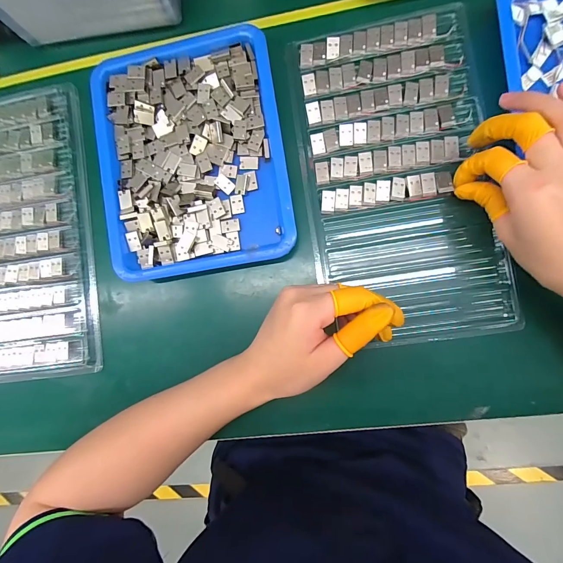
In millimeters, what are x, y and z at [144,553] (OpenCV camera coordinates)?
(-99, 198, 234)

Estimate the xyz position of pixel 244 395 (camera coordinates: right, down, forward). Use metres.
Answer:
(-0.028, 0.087, 0.247)

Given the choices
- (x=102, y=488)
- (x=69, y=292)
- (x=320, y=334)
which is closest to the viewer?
(x=320, y=334)

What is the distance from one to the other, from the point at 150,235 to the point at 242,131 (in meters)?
0.129

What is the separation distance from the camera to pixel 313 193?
301 mm

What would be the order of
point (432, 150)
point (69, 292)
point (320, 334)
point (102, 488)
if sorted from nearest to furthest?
point (320, 334)
point (102, 488)
point (432, 150)
point (69, 292)

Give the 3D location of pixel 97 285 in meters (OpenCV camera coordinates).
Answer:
(-0.187, 0.004, 0.327)

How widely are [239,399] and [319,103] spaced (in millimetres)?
269

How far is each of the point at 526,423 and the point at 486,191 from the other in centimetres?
100.5

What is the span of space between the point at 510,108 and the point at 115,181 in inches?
13.14

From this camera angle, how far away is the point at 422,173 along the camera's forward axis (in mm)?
286

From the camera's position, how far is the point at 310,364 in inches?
8.67

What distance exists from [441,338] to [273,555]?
0.217 metres

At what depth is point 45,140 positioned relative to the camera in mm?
333

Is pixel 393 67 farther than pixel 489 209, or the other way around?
pixel 393 67

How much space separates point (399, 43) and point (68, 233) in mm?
367

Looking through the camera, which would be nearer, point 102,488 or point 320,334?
point 320,334

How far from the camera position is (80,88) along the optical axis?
0.336 m

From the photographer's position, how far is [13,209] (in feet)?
1.086

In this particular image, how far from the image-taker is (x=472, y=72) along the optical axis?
0.287 meters

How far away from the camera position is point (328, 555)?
0.233 metres

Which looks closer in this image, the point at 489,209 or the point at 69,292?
the point at 489,209

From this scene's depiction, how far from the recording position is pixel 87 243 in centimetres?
32.7
